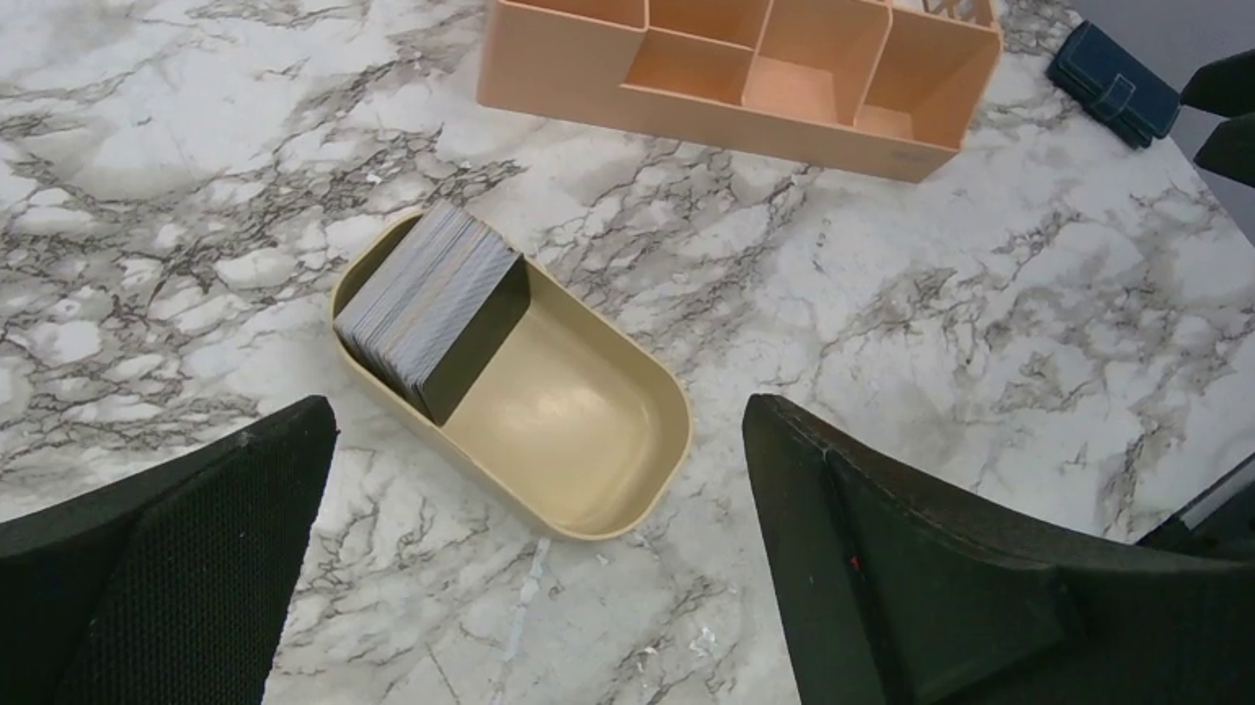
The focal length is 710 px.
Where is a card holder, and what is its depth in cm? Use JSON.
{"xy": [1126, 97], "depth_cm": 57.0}
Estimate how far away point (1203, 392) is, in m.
0.508
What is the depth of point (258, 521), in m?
0.111
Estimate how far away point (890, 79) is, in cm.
49.6
